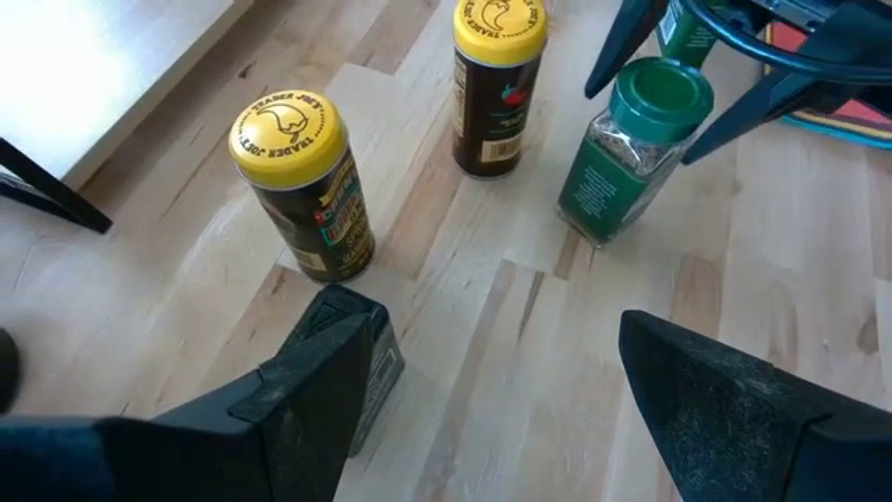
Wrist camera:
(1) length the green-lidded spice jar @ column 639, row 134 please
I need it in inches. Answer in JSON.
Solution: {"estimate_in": 4.2}
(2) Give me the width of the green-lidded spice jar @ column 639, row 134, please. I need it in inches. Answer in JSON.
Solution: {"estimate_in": 1.8}
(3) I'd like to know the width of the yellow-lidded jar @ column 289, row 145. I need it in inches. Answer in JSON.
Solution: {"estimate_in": 1.8}
